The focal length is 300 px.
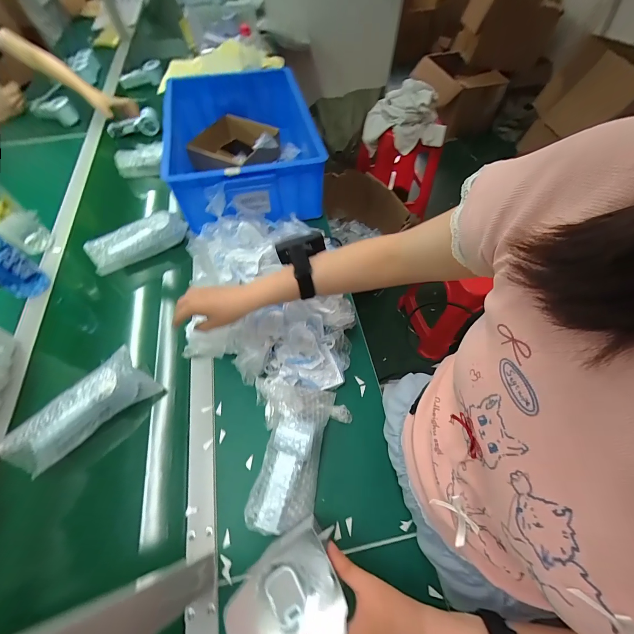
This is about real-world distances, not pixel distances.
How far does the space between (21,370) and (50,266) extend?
0.247m

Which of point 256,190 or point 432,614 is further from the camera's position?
point 256,190

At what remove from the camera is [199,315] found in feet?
1.372

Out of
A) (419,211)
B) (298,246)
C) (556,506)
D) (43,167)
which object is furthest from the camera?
(419,211)

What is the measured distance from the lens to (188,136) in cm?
93.8

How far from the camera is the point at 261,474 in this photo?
441mm

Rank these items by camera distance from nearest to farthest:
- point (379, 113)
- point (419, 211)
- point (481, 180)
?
point (481, 180)
point (379, 113)
point (419, 211)

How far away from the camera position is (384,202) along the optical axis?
1.530 metres

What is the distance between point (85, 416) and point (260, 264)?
37.5 cm

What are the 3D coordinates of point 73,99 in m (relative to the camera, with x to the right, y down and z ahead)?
(-0.810, -0.723, 0.998)

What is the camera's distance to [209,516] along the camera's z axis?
1.471 feet

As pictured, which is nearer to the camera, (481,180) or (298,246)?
(481,180)

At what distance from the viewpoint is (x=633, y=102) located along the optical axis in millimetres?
1425

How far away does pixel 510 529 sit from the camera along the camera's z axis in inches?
8.12

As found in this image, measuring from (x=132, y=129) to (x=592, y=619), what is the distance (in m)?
1.314

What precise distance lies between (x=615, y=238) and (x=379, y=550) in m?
0.470

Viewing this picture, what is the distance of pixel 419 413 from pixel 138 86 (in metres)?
1.490

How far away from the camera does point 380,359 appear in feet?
4.497

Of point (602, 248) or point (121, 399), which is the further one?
point (121, 399)

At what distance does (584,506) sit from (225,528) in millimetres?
445

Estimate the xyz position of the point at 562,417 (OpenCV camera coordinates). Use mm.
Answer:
(145, 59, 176)

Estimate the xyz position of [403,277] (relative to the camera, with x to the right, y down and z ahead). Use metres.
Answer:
(0.109, -0.050, 0.376)

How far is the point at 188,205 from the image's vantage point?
2.190 feet
